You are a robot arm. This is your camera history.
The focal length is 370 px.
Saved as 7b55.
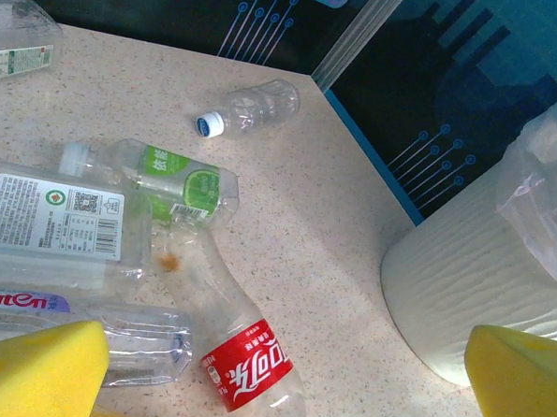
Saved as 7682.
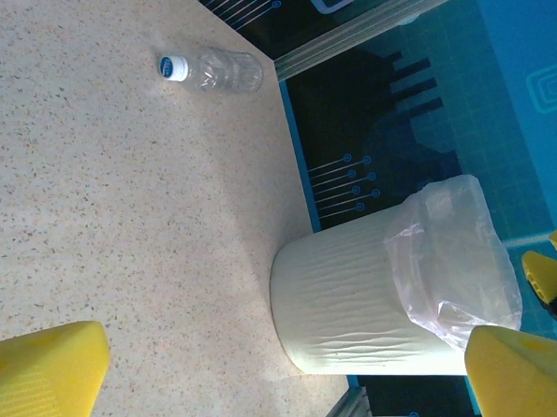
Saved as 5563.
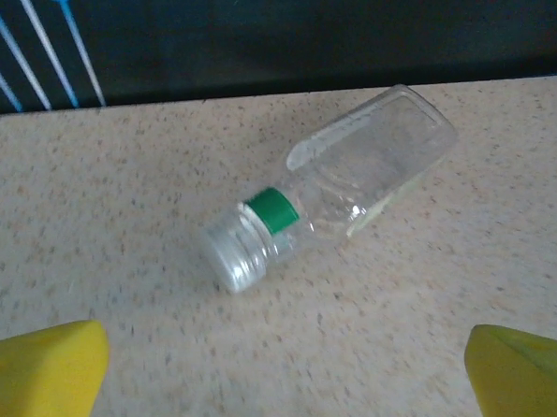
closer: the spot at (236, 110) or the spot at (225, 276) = spot at (225, 276)
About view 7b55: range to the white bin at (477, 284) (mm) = 391
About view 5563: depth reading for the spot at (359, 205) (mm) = 201
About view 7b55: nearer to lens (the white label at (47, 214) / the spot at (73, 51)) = white label at (47, 214)
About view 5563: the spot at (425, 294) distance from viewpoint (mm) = 227
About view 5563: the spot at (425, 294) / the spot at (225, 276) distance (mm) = 127
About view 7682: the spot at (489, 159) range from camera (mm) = 659
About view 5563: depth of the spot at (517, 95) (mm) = 330
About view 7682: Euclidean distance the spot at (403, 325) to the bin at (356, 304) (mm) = 62
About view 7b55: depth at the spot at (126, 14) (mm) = 497
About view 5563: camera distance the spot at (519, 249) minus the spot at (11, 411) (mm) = 188
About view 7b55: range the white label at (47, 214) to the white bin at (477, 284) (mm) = 411
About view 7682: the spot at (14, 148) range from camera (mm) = 285
